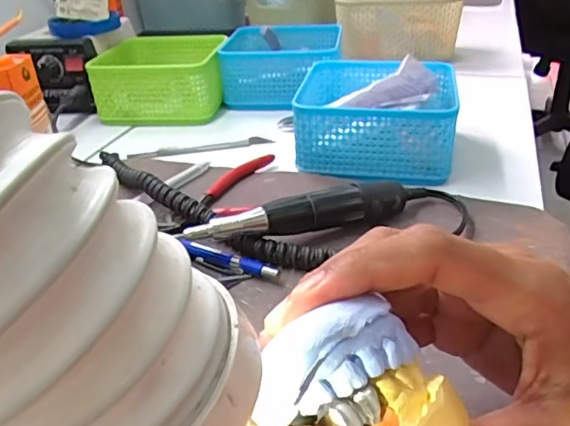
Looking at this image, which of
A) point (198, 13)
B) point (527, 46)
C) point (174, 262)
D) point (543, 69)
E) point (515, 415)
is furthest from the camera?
point (543, 69)

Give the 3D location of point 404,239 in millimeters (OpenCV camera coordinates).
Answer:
(37, 8, 168)

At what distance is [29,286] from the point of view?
84 millimetres

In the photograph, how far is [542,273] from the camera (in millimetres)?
176

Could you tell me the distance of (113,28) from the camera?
1.990 ft

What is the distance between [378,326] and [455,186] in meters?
0.290

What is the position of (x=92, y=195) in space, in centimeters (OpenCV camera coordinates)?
(-3.5, -0.3, 9.9)

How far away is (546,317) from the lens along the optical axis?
172 millimetres

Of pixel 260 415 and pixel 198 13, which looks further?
pixel 198 13

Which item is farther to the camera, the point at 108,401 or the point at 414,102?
the point at 414,102

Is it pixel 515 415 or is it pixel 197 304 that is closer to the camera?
pixel 197 304

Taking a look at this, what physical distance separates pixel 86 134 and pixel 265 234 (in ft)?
1.070

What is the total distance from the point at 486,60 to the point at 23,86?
0.566 meters

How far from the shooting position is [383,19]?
2.290ft

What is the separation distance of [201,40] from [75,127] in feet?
0.574

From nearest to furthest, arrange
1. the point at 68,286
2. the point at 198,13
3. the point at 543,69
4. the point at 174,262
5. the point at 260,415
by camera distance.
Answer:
the point at 68,286, the point at 174,262, the point at 260,415, the point at 198,13, the point at 543,69

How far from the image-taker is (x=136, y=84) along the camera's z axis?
1.810 feet

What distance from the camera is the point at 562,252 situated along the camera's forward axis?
35.0 centimetres

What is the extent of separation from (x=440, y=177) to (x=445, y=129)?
41 mm

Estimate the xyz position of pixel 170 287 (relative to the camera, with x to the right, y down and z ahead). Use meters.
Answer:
(-0.023, 0.015, 0.109)

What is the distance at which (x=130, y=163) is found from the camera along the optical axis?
49.7 centimetres

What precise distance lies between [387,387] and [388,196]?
0.232 metres

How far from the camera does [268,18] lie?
784 mm
